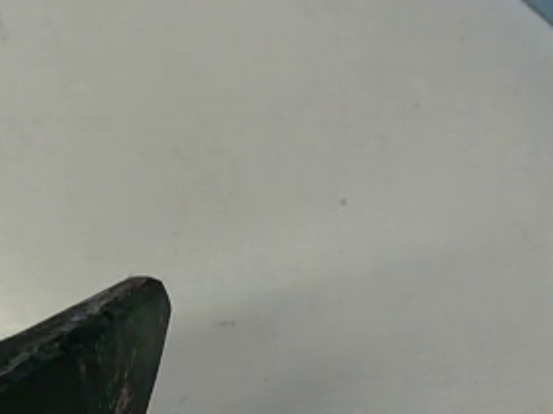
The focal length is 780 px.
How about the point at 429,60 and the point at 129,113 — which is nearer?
the point at 129,113

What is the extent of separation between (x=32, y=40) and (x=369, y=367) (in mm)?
197

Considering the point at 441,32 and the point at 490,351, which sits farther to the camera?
the point at 441,32

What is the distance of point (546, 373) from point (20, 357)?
32.0 cm

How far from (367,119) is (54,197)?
0.471 ft

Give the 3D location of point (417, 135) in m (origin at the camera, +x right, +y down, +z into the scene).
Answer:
(0.069, -0.035, 0.379)

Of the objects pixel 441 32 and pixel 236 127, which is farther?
pixel 441 32

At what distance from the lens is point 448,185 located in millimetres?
379

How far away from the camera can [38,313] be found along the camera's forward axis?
314 mm

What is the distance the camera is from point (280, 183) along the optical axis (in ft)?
1.16

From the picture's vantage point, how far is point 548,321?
38.0 cm

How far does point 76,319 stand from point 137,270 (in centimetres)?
20.4

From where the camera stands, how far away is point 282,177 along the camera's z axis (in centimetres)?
35.4

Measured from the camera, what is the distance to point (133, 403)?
14.2 cm

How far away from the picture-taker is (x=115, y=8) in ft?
1.14

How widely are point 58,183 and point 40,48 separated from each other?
0.184ft

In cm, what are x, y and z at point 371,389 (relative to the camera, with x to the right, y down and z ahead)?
(4.3, 8.2, 34.6)

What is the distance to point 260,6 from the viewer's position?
366 mm

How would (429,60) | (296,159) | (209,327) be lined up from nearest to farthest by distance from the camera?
1. (209,327)
2. (296,159)
3. (429,60)

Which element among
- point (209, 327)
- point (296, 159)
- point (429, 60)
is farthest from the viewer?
point (429, 60)

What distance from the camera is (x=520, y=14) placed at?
413mm

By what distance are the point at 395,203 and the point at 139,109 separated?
122 mm

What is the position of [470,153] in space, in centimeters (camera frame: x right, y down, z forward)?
(9.8, -2.7, 38.6)
